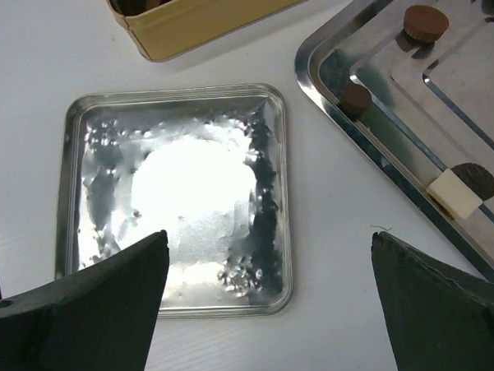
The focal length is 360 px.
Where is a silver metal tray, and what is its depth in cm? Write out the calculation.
Position in the image: (173, 162)
Endpoints: (58, 207), (286, 198)
Span in the image = sqrt((286 - 58)**2 + (207 - 198)**2) = 228 px
True span ~ 18.9 cm
Distance from the camera = focal length * true span / span in the image = 360 * 18.9 / 228 = 29.8 cm
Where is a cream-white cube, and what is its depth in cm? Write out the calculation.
Position in the image: (452, 193)
Endpoints: (436, 179), (471, 212)
Span in the image = sqrt((471 - 436)**2 + (212 - 179)**2) = 48 px
True span ~ 3.5 cm
Distance from the camera = focal length * true span / span in the image = 360 * 3.5 / 48 = 26.2 cm
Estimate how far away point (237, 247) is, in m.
0.280
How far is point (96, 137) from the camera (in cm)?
30.2
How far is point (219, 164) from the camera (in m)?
0.293
